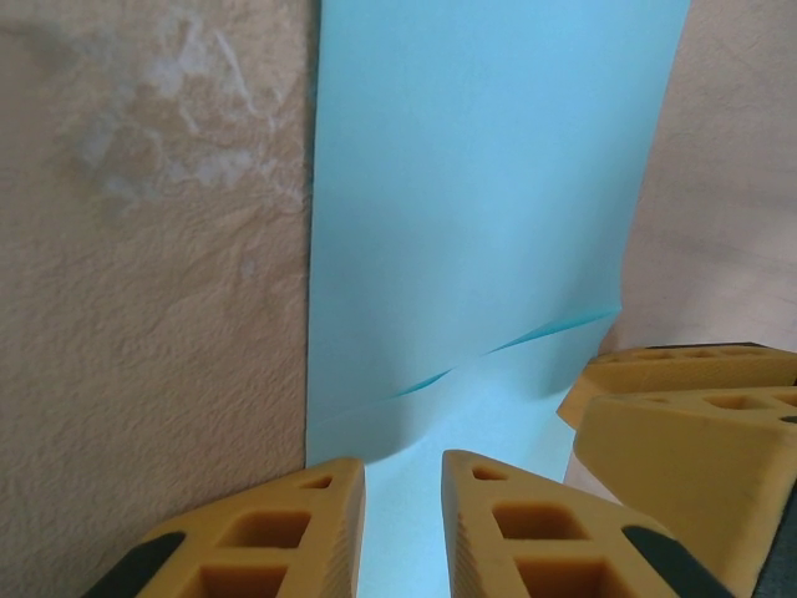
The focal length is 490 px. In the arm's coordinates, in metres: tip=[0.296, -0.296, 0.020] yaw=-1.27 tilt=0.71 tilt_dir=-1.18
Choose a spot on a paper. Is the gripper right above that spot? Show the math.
Paper: at (486, 127)
Spot straight below the gripper: (381, 459)
Offset right in the image: about 0.021 m
Offset up in the image: about 0.063 m
Image right, in the arm's axes = (cos(yaw), sin(yaw)) = (cos(-1.27), sin(-1.27)) = (0.296, -0.955)
Image up, in the arm's axes = (-sin(yaw), cos(yaw)) = (0.955, 0.296)
Move = offset right * image right + offset up * image up = 0.021 * (0.296, -0.955) + 0.063 * (0.955, 0.296) = (0.066, -0.001) m
Target = tip + move = (0.296, -0.296) + (0.066, -0.001) = (0.362, -0.297) m
Length of the move = sqrt(0.066^2 + (-0.001)^2) = 0.066 m
Lined up (within 0.02 m)? 0.066 >= 0.02, so no
